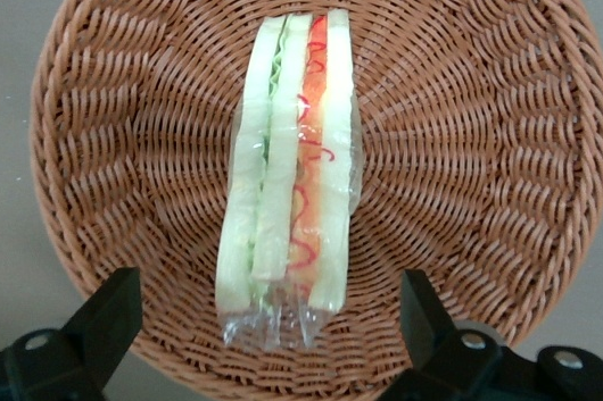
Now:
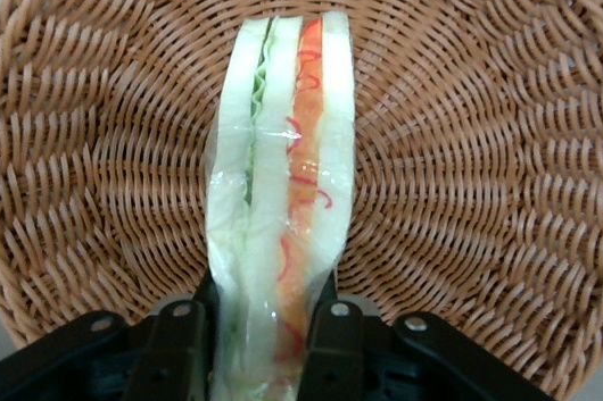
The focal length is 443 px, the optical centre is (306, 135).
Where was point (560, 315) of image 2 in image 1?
[527, 264]
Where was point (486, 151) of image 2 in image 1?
[468, 127]
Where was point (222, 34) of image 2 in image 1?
[246, 24]
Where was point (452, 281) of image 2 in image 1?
[438, 238]
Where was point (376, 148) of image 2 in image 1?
[374, 122]
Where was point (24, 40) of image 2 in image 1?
[86, 26]
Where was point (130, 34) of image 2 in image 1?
[168, 23]
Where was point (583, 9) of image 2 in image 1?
[545, 7]
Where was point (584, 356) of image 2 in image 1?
[544, 295]
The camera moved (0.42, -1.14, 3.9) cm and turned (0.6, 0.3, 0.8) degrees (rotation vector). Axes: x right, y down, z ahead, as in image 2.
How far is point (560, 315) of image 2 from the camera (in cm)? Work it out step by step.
Same point in image 1: (527, 264)
Lens distortion: small
With the camera's turn undone = (527, 264) rotated by (-0.6, -0.3, -0.8) degrees = (527, 266)
Parallax in y = 266 - 315 = -49 px
Pixels from centre = 266 - 135 = 131 px
Depth = (focal length * move down - pixels from centre * move ahead) / parallax = (443 * (-1.14) - 131 * 3.9) / (-49) = (-505.02 - 510.9) / (-49) = -1015.92 / (-49) = 20.7 cm
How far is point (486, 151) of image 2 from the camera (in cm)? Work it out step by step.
Same point in image 1: (468, 127)
Lens distortion: small
With the camera's turn undone = (468, 127) rotated by (-0.6, -0.3, -0.8) degrees = (465, 129)
Parallax in y = 129 - 151 = -22 px
Pixels from centre = 129 - 135 = -6 px
Depth = (focal length * move down - pixels from centre * move ahead) / parallax = (443 * (-1.14) - (-6) * 3.9) / (-22) = (-505.02 - (-23.4)) / (-22) = -481.62 / (-22) = 21.9 cm
